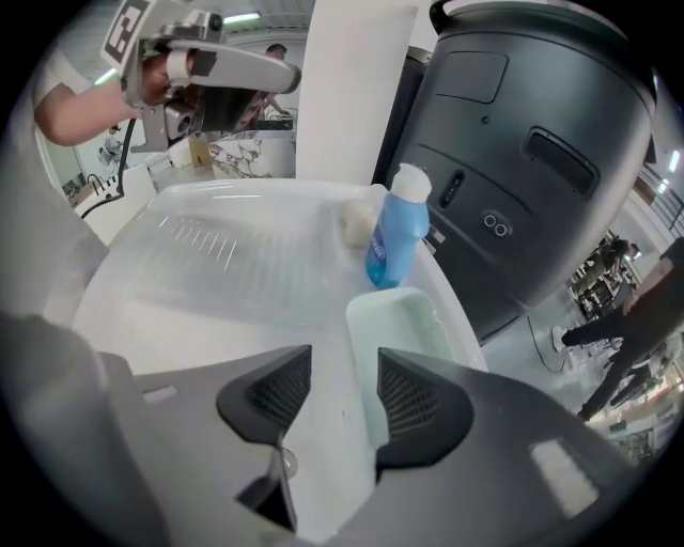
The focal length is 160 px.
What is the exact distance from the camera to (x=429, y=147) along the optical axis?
0.303 metres

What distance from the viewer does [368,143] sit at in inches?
15.25

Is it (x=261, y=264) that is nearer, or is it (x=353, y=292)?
(x=353, y=292)

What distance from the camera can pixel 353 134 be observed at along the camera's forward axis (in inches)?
14.27

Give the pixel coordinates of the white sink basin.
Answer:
(202, 267)

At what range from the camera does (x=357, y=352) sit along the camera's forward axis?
13.1cm

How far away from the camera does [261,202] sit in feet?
0.823

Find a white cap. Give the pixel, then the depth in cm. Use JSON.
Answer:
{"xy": [412, 183], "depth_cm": 10.6}

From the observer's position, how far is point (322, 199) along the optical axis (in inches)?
10.72

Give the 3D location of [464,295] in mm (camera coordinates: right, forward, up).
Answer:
(268, 312, -59)

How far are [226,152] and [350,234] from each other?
0.793m

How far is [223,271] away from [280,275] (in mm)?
87

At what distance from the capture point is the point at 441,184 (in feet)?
0.995

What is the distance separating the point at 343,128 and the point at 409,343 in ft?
1.625

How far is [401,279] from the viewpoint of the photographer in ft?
0.522

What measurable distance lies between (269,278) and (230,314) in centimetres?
6.8

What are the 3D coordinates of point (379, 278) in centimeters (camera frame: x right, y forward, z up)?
(3.6, 16.3, -0.9)

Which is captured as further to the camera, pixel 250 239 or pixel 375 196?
pixel 375 196

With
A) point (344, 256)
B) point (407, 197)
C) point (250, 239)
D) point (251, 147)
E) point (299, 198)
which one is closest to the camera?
point (407, 197)
